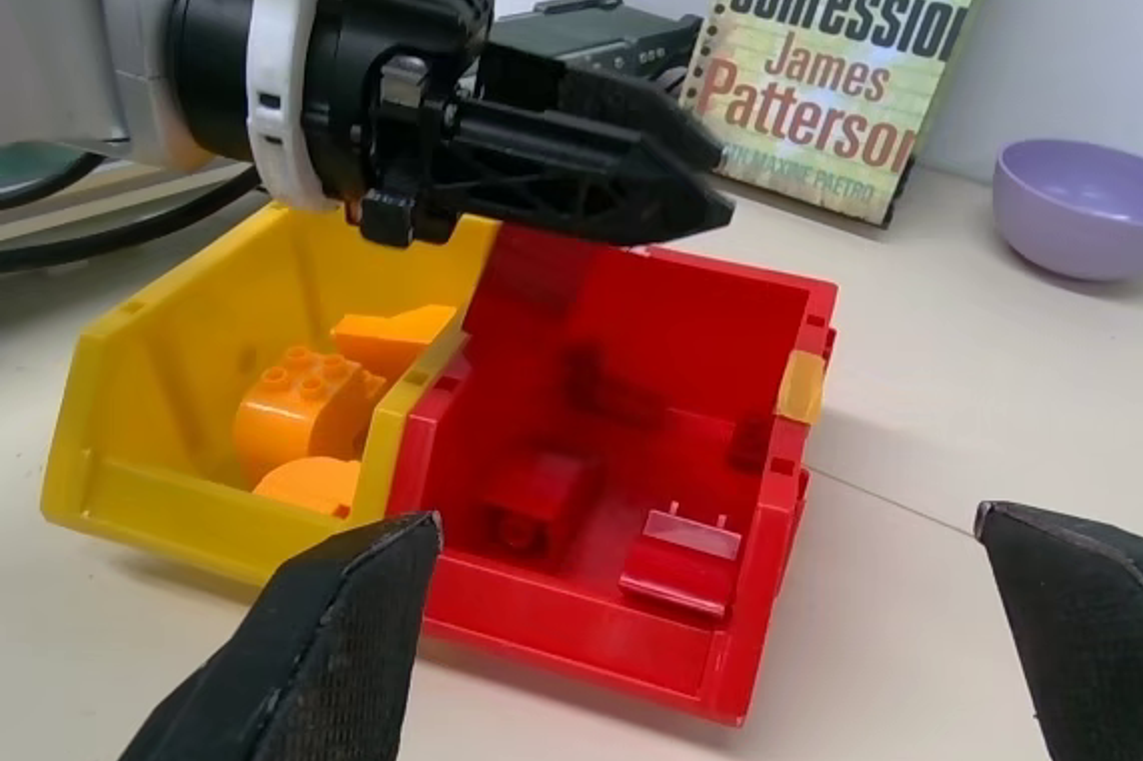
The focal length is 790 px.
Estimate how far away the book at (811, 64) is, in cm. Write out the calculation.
Physical span ≈ 16.8 cm
Endpoints: (703, 29), (933, 105)
Span in the image = √((933 − 703)² + (105 − 29)²) = 242 px
Depth = focal length × physical span ÷ span in the image = 790 × 16.8 ÷ 242 = 54.8 cm
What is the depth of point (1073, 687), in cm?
8.1
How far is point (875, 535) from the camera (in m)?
0.326
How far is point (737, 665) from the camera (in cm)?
21.3
